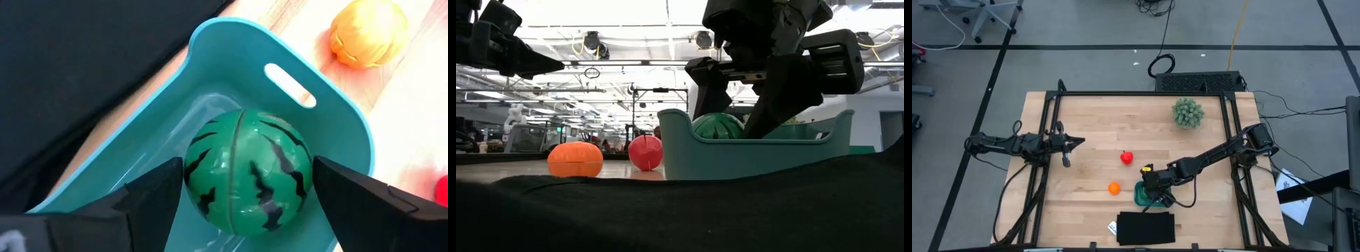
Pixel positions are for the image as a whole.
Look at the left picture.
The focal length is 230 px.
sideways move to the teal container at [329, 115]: Right: 4.6 centimeters
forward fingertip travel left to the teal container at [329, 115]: 2.0 centimeters
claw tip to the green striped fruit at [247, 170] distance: 1.9 centimeters
